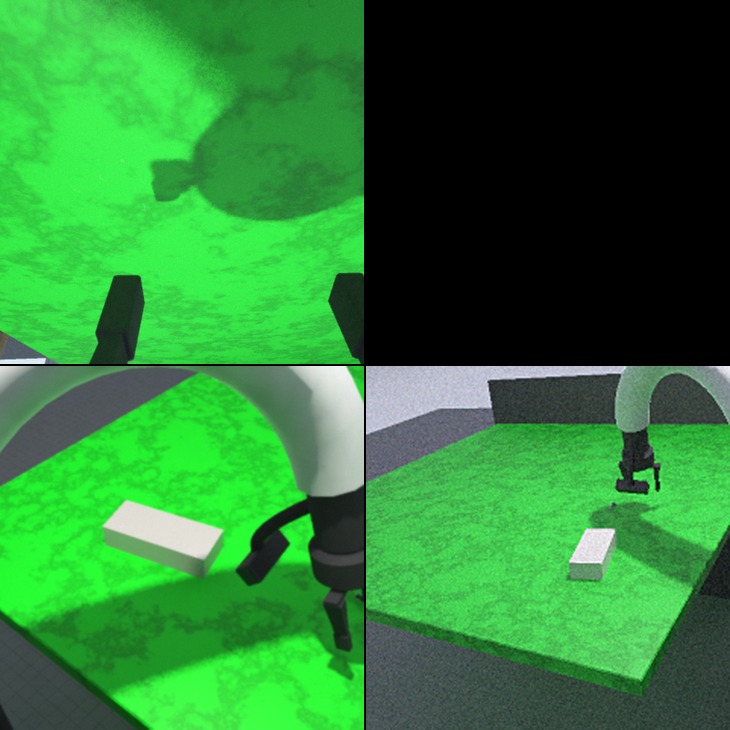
- camera-to-surface at (x=261, y=87) distance (centimetres): 9.4
- the surface at (x=18, y=84) to the surface at (x=140, y=165) straight line (centimetres): 4.9
- the surface at (x=18, y=84) camera range (centimetres): 9.6
- the surface at (x=265, y=229) camera range (centimetres): 16.2
- the surface at (x=140, y=165) range from camera (centimetres): 12.3
